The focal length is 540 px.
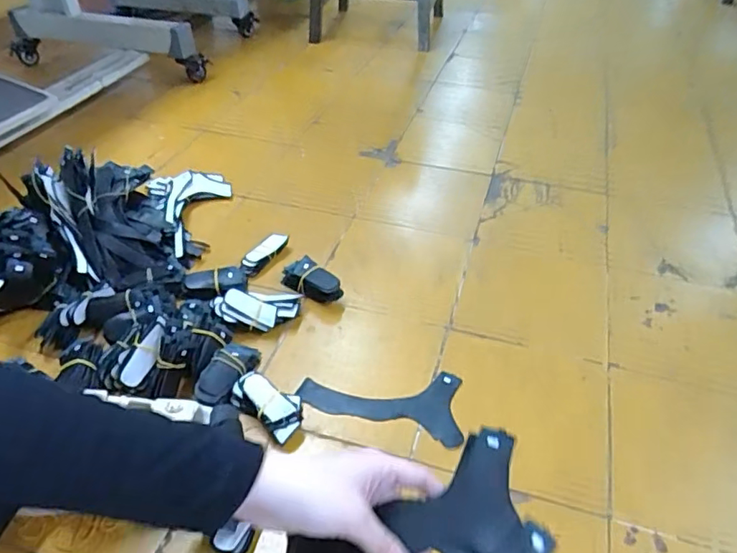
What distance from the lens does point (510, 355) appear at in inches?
26.37

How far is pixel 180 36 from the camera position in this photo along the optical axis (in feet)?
3.89

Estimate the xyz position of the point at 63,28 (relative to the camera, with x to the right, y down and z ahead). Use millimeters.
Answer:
(-706, -575, 1253)

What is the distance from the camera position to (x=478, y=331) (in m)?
0.70

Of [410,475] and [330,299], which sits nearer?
[410,475]

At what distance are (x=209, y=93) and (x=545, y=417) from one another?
1.03 meters

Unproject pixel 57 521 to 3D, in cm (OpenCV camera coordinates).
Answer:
(-30.3, 23.9, 52.7)

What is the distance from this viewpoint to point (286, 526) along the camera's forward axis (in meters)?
0.36

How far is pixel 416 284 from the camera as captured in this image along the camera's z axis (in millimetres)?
766

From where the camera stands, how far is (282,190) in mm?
955

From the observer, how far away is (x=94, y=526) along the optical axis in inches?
20.58

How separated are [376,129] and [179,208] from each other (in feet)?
1.41

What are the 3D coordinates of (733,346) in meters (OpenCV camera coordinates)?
(0.449, 0.086, 0.665)

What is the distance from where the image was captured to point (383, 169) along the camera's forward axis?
991 millimetres

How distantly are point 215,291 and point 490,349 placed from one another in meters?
0.37

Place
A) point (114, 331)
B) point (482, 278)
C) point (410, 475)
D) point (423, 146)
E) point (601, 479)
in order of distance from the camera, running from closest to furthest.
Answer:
point (410, 475)
point (601, 479)
point (114, 331)
point (482, 278)
point (423, 146)

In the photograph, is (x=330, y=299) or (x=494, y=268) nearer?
(x=330, y=299)

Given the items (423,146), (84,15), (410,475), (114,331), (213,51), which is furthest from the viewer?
(213,51)

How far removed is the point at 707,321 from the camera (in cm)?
70.4

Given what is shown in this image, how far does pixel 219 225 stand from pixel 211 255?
0.07 m

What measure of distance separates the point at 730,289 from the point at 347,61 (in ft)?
3.23

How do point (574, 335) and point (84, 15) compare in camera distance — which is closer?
point (574, 335)

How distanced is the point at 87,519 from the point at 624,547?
51.4cm
